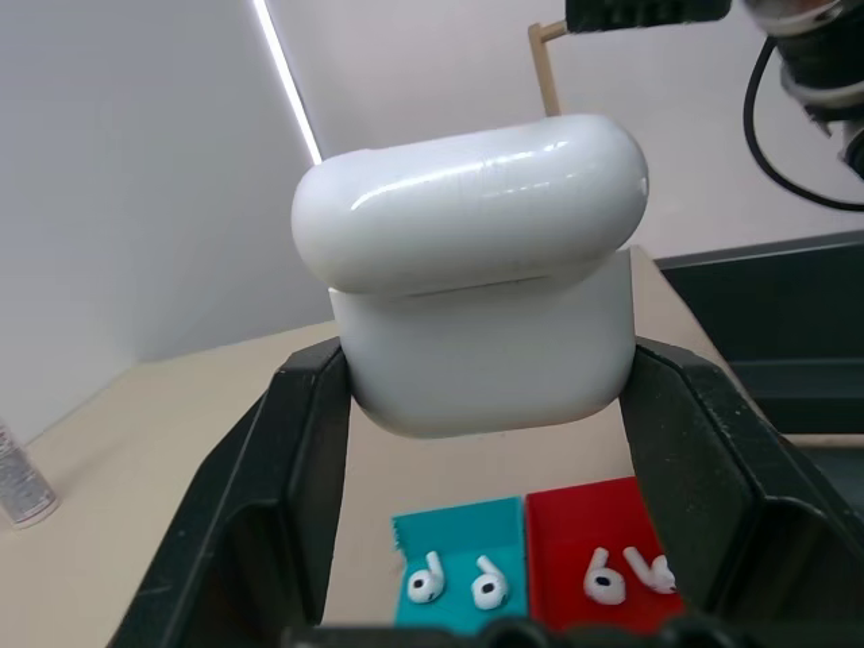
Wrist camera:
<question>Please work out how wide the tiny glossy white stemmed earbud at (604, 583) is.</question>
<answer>The width of the tiny glossy white stemmed earbud at (604, 583) is 1.5 cm.</answer>
